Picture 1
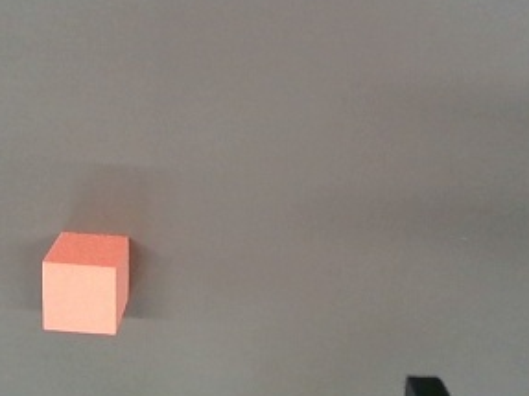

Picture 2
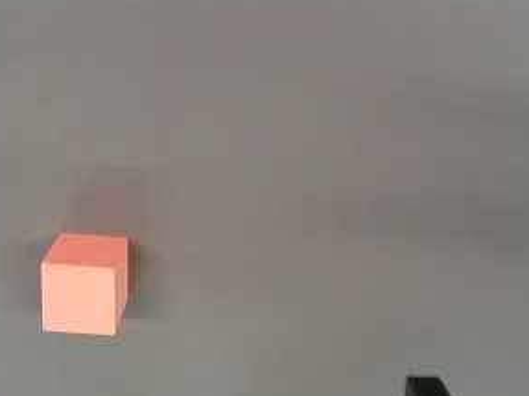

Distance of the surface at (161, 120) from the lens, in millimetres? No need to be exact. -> 591 mm
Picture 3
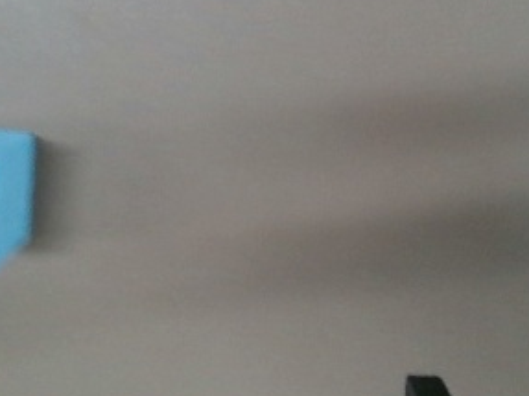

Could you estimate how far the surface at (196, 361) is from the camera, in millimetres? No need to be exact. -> 425 mm
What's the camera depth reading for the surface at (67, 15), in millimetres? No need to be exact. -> 370 mm
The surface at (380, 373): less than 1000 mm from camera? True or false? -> true
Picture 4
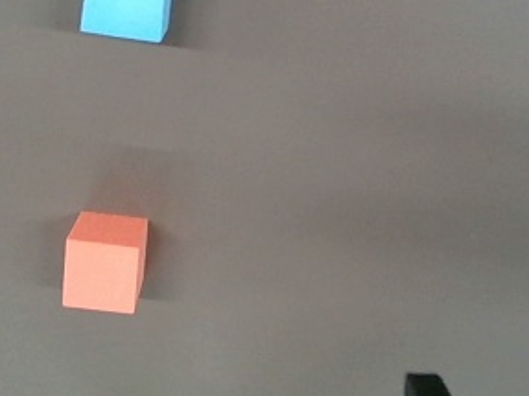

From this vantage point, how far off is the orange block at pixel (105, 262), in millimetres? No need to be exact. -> 597 mm
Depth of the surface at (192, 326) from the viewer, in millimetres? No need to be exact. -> 691 mm
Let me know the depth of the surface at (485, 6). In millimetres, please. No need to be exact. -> 576 mm
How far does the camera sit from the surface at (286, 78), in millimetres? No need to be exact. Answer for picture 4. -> 595 mm
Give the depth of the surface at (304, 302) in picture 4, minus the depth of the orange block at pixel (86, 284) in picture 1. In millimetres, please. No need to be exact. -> 95 mm
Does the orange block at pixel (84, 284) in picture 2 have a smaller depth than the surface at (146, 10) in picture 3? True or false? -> false
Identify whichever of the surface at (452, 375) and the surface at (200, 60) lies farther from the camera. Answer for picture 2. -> the surface at (452, 375)
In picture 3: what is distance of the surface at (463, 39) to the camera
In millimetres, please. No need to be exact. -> 366 mm
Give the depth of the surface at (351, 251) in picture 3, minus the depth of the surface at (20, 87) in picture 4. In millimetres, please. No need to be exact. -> -189 mm
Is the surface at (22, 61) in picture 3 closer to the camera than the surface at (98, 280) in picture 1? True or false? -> true
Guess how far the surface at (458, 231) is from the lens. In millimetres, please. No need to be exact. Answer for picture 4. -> 658 mm
